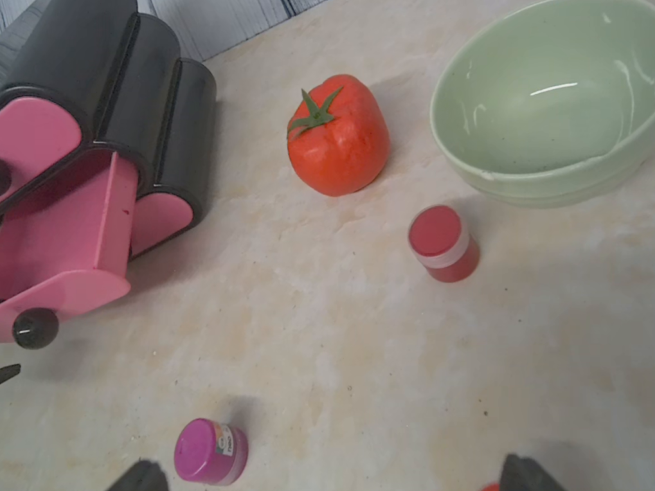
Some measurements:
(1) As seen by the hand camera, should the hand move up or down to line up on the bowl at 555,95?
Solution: up
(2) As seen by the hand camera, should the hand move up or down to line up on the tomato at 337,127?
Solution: up
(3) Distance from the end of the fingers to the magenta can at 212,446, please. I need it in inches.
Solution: 7.4
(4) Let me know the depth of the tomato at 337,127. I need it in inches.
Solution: 11.3
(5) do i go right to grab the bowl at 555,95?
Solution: Yes.
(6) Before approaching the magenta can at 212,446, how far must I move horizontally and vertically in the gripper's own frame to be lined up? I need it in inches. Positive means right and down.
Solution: (-2.9, 5.3)
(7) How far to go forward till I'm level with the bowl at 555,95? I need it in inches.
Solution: 7.8
